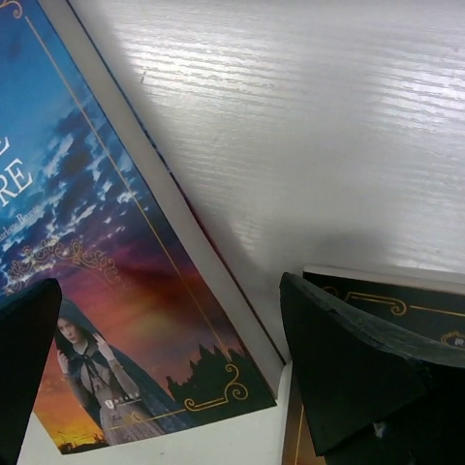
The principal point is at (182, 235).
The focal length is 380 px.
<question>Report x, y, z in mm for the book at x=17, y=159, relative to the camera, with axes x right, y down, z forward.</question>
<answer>(-73, -34, 168)</answer>
